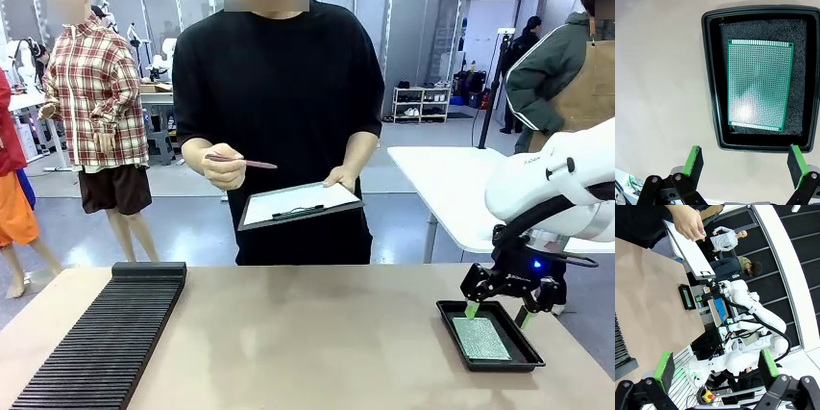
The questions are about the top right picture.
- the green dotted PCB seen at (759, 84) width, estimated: 81 mm
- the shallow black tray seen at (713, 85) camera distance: 193 mm
